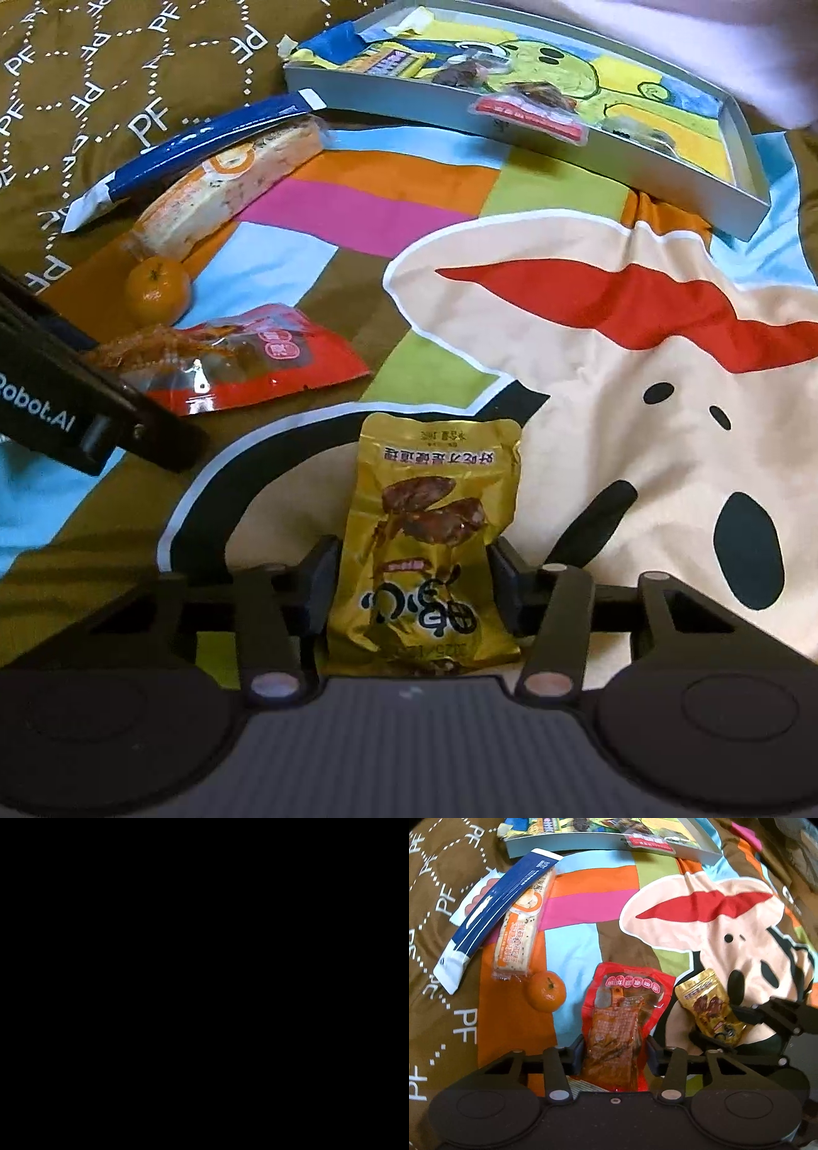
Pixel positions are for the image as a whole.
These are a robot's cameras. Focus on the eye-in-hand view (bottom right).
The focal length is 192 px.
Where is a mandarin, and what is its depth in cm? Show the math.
Pixel: (546, 990)
Opposite edges: (546, 970), (546, 1012)
Apparent size = 1012 - 970 = 42 px
True size ≈ 3.6 cm
Depth = focal length × true size / apparent size = 192 × 3.6 / 42 = 16.5 cm
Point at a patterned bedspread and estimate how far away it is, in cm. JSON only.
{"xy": [702, 925], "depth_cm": 24.6}
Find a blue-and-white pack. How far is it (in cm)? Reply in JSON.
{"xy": [493, 912], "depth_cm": 13.6}
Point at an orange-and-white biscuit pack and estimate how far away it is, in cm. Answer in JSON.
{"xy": [521, 925], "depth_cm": 15.2}
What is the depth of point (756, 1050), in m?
0.175
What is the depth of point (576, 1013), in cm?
17.3
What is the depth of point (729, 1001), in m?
0.202
